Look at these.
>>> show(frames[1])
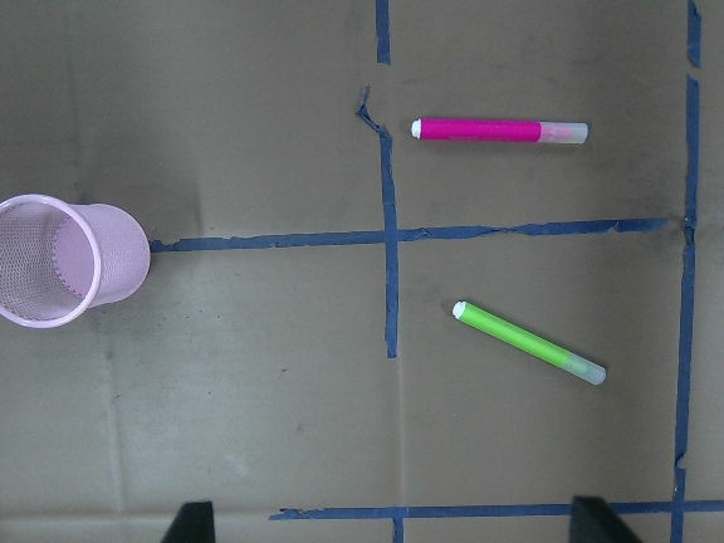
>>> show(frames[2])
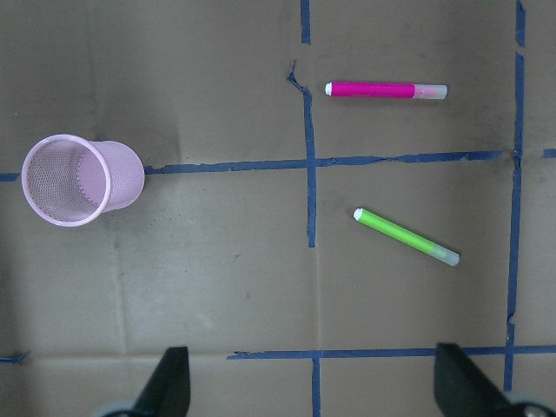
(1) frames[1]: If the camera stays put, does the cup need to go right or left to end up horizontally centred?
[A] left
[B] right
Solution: B
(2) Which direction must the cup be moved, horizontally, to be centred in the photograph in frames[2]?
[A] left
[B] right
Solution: B
